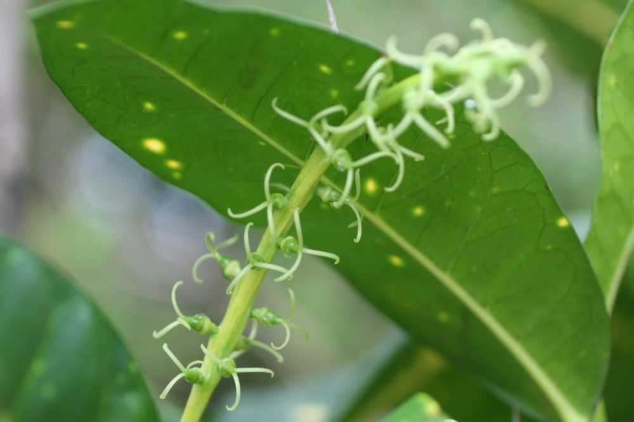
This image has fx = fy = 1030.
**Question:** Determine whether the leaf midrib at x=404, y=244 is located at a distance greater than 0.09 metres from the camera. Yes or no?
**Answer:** Yes.

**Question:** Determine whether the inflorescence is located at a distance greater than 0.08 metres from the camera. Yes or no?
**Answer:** Yes.

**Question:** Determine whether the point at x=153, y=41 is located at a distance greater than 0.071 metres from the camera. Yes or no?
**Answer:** Yes.

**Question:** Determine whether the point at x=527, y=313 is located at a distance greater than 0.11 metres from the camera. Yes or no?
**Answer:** Yes.

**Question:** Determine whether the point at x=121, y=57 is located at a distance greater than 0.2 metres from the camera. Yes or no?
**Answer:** No.

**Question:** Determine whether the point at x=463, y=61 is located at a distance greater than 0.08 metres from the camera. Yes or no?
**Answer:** Yes.

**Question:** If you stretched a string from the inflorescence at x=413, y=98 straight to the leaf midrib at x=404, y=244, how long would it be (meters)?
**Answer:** 0.066 metres.

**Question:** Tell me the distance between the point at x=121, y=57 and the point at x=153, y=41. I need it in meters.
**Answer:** 0.007 metres.

